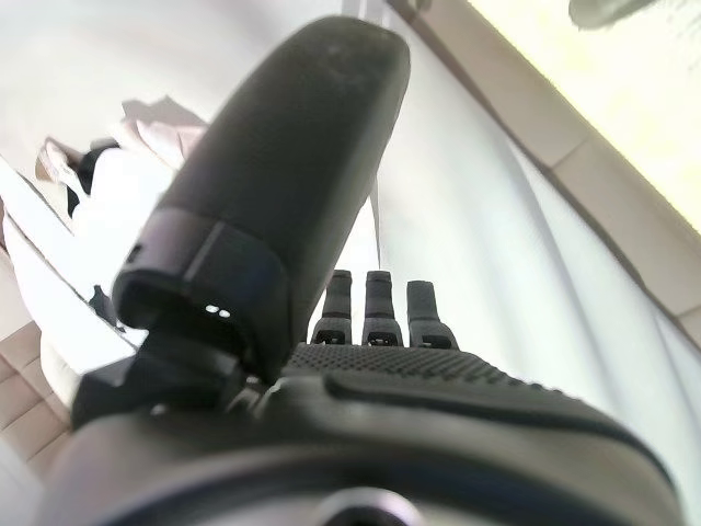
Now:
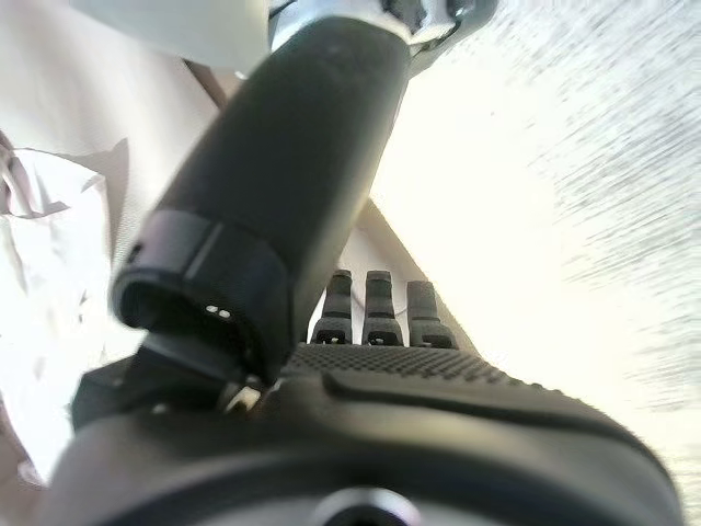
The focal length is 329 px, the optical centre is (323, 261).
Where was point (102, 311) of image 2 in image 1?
hidden
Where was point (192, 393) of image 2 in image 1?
on the gripper
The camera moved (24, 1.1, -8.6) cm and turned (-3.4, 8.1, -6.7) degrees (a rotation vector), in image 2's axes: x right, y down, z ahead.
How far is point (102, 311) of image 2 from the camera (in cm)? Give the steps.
In image 1: hidden, so can't triangulate
Depth ~ 46.6 cm
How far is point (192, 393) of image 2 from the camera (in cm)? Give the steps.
In image 1: it moves with the camera, so can't triangulate
Depth ~ 4.7 cm
